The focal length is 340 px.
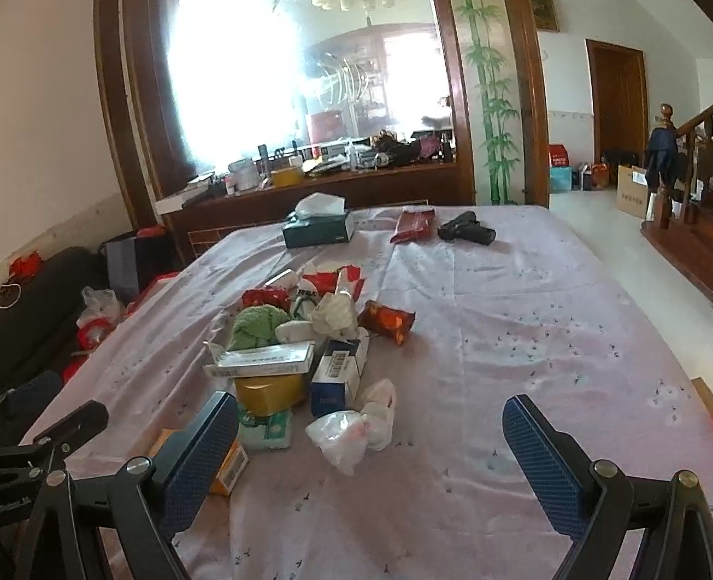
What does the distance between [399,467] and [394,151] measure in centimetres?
93.3

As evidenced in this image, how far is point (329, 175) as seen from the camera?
41.13 inches

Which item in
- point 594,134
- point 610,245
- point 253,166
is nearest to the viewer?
point 253,166

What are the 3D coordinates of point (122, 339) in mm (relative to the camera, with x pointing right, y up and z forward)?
(-436, -88, 509)

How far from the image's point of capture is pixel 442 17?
72.9 cm

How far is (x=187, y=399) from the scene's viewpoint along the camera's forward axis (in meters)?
0.354

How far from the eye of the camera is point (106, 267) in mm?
1144

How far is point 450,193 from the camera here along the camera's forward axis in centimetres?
98.3

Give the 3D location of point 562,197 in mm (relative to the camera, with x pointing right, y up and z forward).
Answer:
(2314, 1065, 3174)

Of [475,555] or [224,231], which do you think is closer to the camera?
[475,555]

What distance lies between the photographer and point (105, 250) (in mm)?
1114

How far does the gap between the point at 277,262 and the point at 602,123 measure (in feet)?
16.013

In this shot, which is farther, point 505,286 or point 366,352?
point 505,286

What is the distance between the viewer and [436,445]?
0.839ft

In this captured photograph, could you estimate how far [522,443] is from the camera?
8.8 centimetres

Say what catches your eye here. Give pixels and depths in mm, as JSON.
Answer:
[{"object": "tissue box", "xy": [317, 230], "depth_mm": 714}, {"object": "crumpled plastic bag", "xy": [353, 428], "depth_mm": 241}]

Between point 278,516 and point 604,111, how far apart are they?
17.107ft

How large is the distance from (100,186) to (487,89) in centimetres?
172.5
